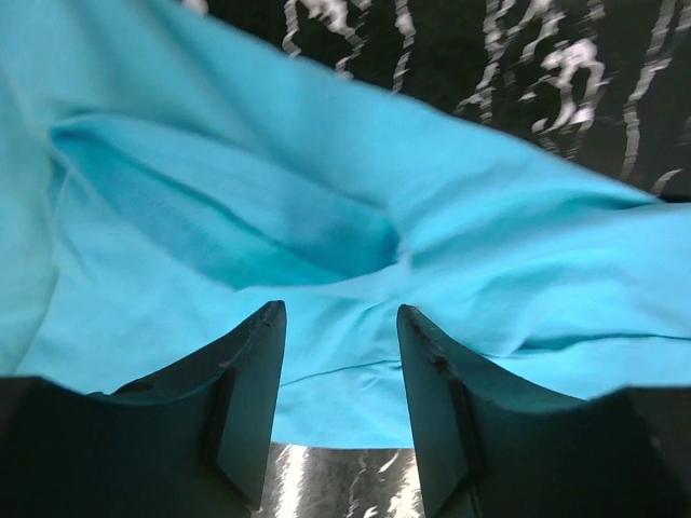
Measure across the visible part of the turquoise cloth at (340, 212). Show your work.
Real size ~ 20.8 cm
Opposite edges: (284, 441), (371, 87)
Apparent size = sqrt((371 - 284)**2 + (441 - 87)**2) = 365 px
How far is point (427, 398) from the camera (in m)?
0.104
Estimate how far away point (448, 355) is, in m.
0.097
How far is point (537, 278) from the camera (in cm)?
23.8
